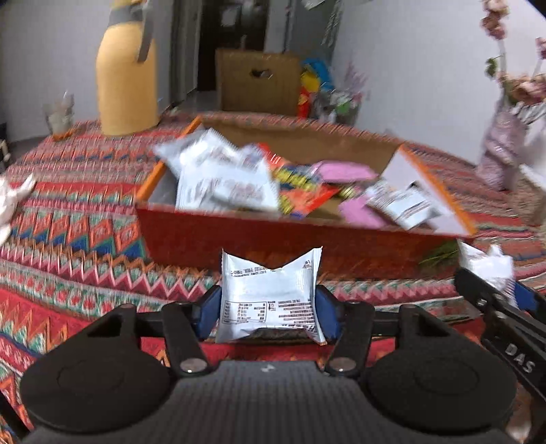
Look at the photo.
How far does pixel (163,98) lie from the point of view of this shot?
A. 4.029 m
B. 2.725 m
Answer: B
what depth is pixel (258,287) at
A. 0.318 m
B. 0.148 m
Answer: B
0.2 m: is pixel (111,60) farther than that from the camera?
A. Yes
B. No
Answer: A
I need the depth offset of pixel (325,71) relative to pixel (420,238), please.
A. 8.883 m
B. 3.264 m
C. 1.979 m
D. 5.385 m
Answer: C
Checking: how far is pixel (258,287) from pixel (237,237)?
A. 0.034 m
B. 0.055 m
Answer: B
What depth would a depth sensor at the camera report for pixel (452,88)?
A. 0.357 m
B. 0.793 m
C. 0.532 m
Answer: B
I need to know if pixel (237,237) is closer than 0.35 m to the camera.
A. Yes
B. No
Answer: A
